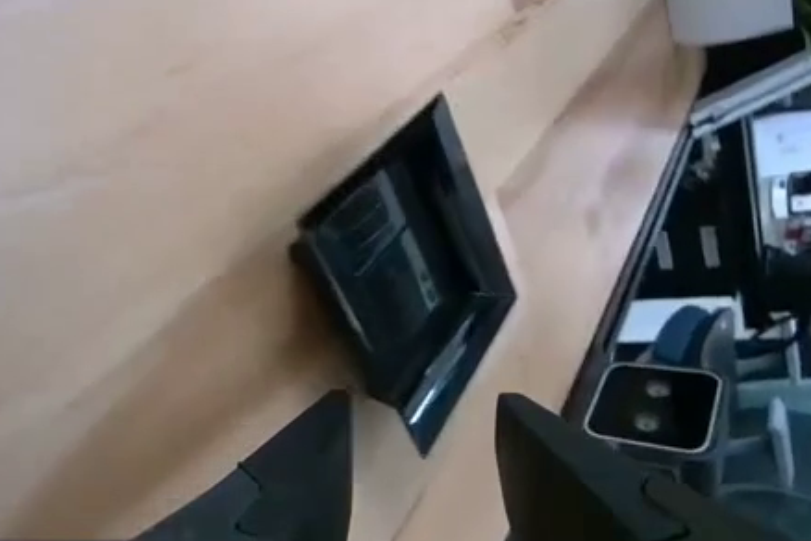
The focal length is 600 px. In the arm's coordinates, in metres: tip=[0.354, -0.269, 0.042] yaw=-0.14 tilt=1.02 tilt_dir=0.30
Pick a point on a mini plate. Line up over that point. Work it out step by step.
Mini plate: at (404, 275)
Where the gripper would land: (299, 410)
Offset right in the image ≈ 0.030 m
Offset up in the image ≈ 0.030 m
Image right, in the arm's axes = (cos(yaw), sin(yaw)) = (cos(-0.14), sin(-0.14)) = (0.990, -0.140)
Image up, in the arm's axes = (-sin(yaw), cos(yaw)) = (0.140, 0.990)
Move = offset right × image right + offset up × image up = 0.030 × (0.990, -0.140) + 0.030 × (0.140, 0.990) = (0.034, 0.025) m
Goal = tip + move = (0.354, -0.269) + (0.034, 0.025) = (0.388, -0.244) m
Distance to move = √(0.034² + 0.025²) = 0.042 m
Lined up before the move (within 0.02 m)? 0.042 ≥ 0.02, so no
